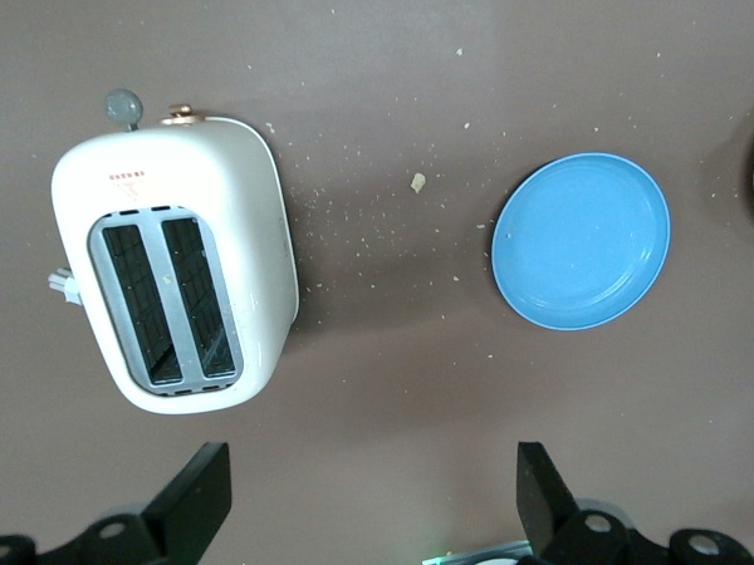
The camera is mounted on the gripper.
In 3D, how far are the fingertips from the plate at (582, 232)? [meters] Something like 0.436 m.
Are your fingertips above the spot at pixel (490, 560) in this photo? Yes.
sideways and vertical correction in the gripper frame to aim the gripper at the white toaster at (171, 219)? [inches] It's 6.1 in left and 3.2 in up in the gripper's frame.
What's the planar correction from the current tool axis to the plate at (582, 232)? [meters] Aligning the claw with the plate at (582, 232) in the end effector's frame takes 0.204 m right and 0.069 m up.
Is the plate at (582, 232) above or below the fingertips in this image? The plate at (582, 232) appears above the fingertips in the image.
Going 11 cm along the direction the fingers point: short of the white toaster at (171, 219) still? yes
